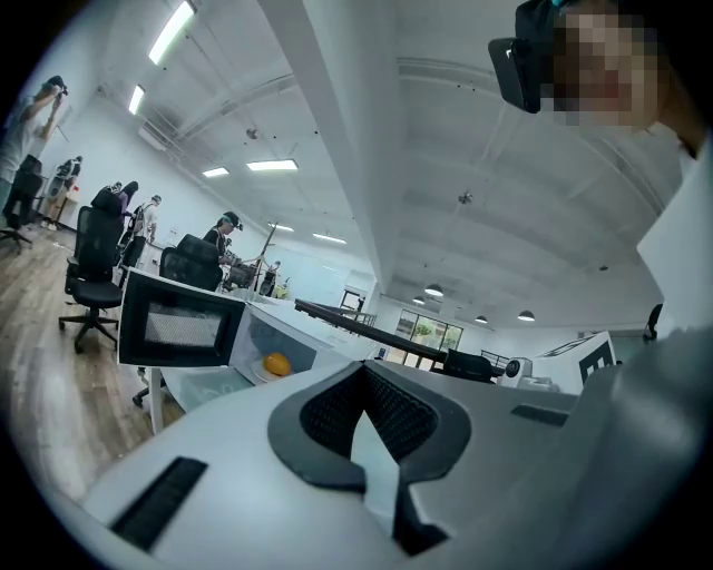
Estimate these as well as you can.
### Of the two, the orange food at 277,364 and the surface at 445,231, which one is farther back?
The surface at 445,231 lies farther out.

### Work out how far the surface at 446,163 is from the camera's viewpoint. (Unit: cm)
It's about 208.4 cm away.

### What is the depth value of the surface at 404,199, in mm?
It's about 3155 mm away.

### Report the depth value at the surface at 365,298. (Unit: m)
Maybe 5.400 m.

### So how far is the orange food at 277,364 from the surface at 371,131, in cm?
The distance is about 177.6 cm.

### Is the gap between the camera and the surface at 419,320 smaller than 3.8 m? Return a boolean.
false

